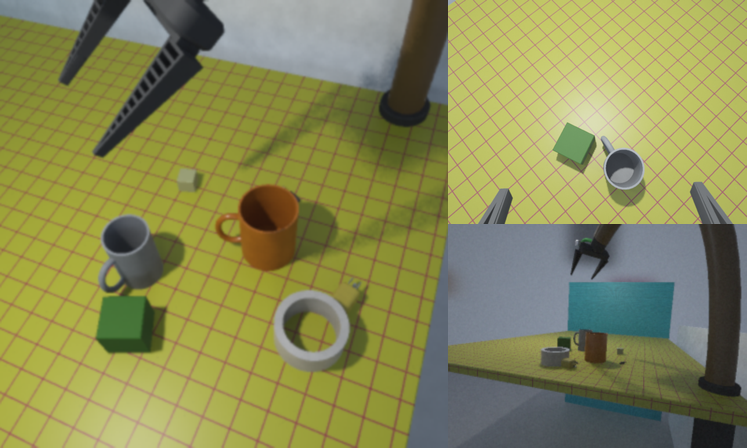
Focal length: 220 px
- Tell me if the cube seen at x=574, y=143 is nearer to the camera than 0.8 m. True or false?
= True.
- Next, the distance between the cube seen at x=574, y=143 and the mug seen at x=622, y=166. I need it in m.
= 0.12
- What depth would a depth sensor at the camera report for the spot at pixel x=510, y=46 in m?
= 0.54
